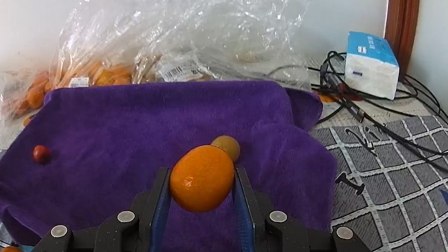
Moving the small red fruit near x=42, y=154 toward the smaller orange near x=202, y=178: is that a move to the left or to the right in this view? right
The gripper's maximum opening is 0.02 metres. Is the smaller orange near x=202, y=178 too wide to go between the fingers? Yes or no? yes
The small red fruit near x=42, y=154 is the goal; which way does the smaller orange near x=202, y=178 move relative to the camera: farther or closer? farther
